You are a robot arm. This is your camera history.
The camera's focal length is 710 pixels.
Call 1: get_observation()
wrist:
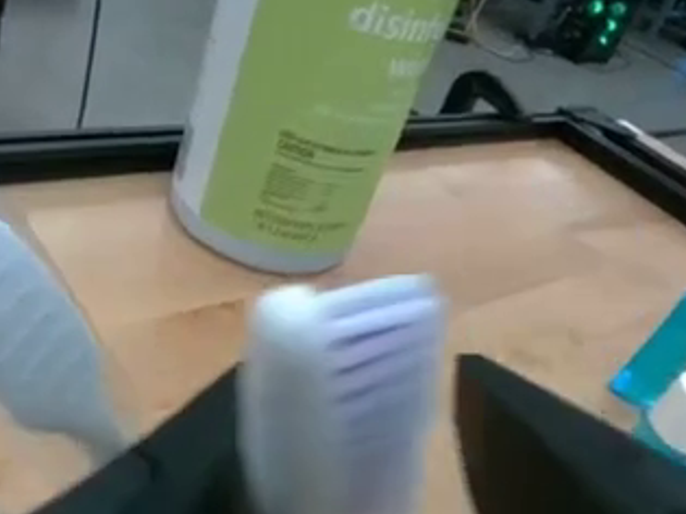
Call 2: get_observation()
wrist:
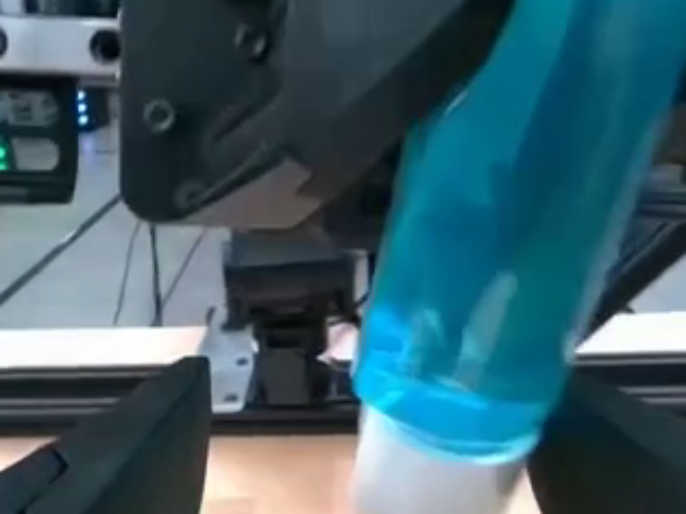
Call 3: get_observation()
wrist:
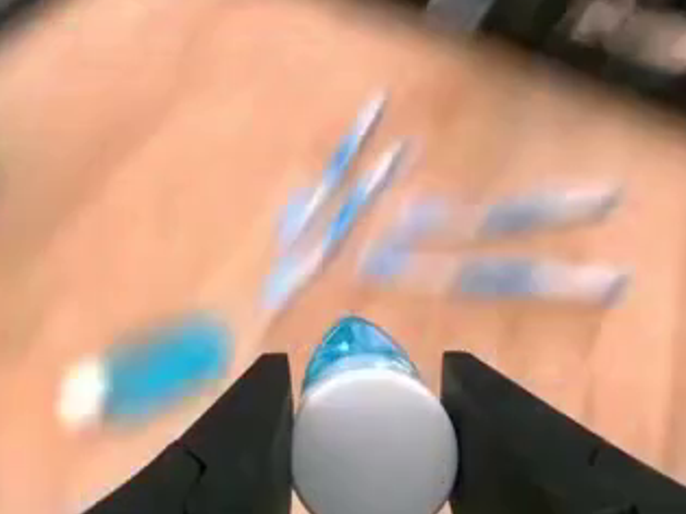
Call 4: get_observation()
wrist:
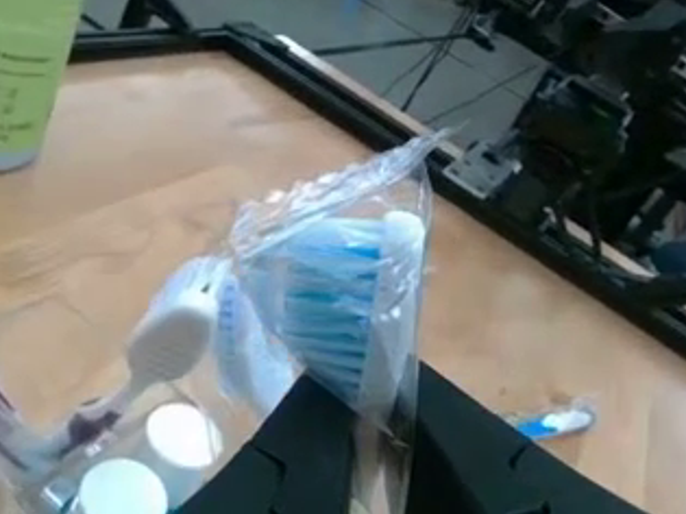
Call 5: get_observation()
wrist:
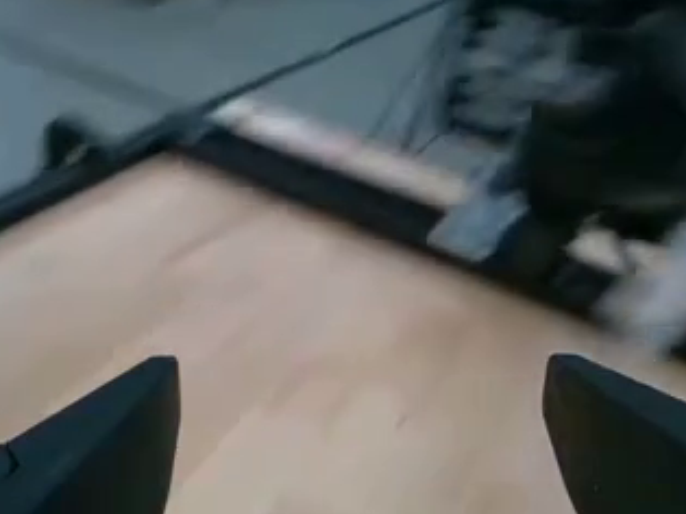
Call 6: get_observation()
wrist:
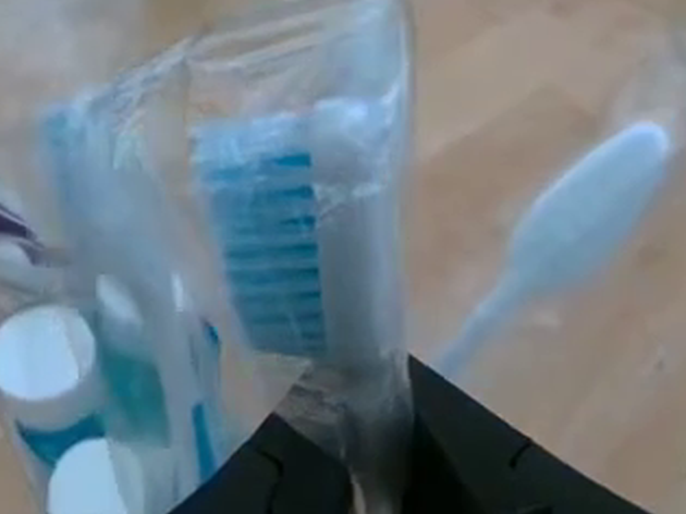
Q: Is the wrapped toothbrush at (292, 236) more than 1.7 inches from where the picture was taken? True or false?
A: true
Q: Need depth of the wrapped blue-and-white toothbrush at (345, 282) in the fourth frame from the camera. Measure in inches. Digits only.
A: 4
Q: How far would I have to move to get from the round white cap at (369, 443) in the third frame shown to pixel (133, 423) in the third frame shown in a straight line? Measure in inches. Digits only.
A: 12
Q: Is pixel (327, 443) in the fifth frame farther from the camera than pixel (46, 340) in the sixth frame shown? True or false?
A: true
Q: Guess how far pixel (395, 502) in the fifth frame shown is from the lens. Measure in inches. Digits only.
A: 15
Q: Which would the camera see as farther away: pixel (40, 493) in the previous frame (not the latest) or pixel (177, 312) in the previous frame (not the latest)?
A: pixel (177, 312) in the previous frame (not the latest)
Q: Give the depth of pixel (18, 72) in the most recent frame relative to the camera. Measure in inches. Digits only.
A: 12
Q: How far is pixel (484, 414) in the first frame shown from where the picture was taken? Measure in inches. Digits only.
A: 4
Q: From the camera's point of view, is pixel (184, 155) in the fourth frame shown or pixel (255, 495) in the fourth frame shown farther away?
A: pixel (184, 155) in the fourth frame shown
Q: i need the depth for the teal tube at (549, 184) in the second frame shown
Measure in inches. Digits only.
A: 3
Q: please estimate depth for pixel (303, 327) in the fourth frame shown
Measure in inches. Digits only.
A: 4
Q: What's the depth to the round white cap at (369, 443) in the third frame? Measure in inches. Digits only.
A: 4
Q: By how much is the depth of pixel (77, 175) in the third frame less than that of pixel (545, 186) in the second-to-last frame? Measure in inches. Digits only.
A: 4
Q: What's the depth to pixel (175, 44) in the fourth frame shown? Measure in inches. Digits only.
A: 27
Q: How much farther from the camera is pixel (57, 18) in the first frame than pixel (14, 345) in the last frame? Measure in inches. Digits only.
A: 102
